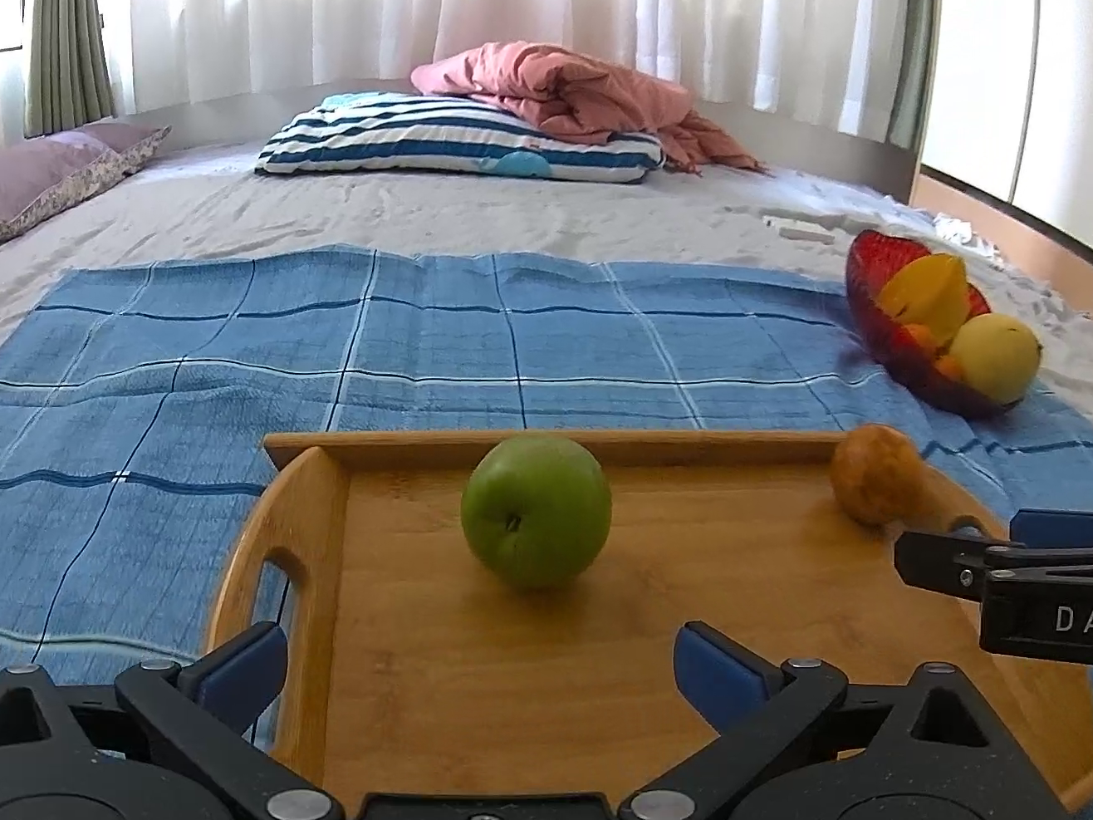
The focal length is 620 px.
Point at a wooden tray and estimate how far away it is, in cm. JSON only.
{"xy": [429, 678], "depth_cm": 21.3}
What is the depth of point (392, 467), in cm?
29.8
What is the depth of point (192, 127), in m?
1.28
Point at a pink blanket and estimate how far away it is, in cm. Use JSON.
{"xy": [577, 96], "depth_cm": 89.9}
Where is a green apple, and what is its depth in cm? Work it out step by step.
Pixel: (536, 505)
Opposite edges: (492, 569), (584, 449)
Apparent size = √((584 − 492)² + (569 − 449)²) = 151 px
Actual size ≈ 5.7 cm
Depth = focal length × actual size ÷ apparent size = 620 × 5.7 ÷ 151 = 23.4 cm
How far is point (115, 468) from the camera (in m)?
0.29
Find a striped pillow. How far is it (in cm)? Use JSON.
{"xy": [370, 130], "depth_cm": 92.8}
